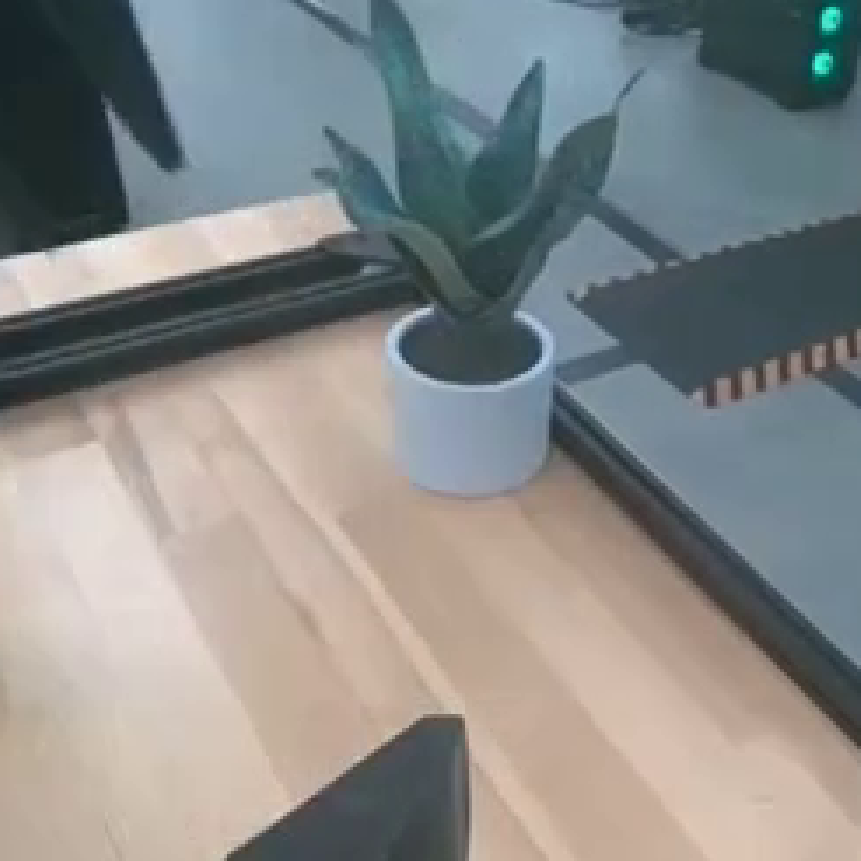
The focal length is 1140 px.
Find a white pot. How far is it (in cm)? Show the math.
Pixel: (463, 425)
Endpoints: (395, 400), (552, 406)
Size in the image = √((552 - 395)² + (406 - 400)²) = 157 px
True size ≈ 8.9 cm
Distance from the camera = focal length · true size / size in the image = 1140 · 8.9 / 157 = 64.6 cm
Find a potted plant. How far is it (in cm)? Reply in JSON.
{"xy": [481, 211], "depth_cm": 57.6}
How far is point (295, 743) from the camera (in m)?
0.53
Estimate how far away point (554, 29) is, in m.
3.98
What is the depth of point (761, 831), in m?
0.50
